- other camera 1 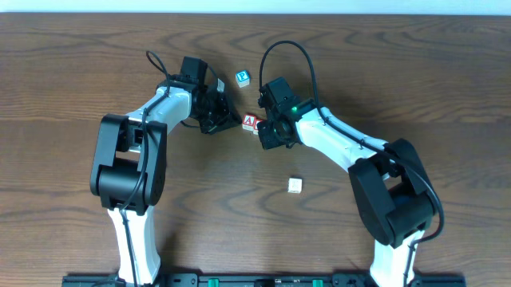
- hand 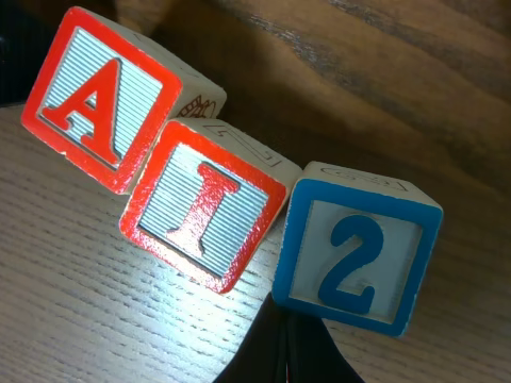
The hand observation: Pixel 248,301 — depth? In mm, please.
111

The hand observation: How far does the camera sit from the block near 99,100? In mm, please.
79

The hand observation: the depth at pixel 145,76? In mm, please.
75

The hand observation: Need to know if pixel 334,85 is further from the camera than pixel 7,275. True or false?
False

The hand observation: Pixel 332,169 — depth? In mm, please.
85

